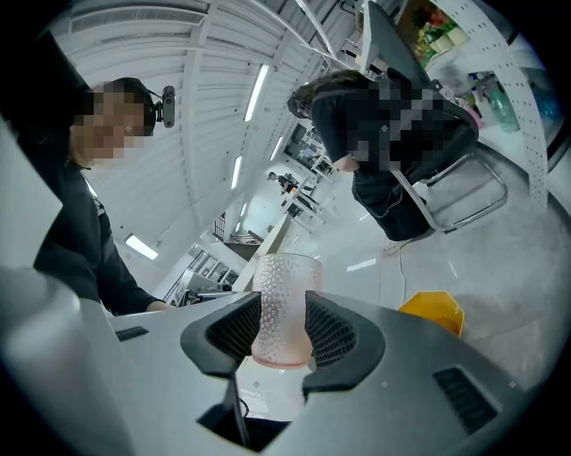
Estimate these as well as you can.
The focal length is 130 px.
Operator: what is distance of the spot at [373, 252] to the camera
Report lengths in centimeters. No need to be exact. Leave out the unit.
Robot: 99
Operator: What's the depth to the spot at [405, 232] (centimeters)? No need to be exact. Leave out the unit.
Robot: 63
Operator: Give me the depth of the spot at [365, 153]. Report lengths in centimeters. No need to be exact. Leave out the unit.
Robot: 51
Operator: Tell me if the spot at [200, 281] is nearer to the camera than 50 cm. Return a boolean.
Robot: True
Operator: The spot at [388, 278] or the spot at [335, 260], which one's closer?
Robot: spot at [388, 278]
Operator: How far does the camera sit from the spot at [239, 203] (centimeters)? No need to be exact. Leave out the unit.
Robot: 472
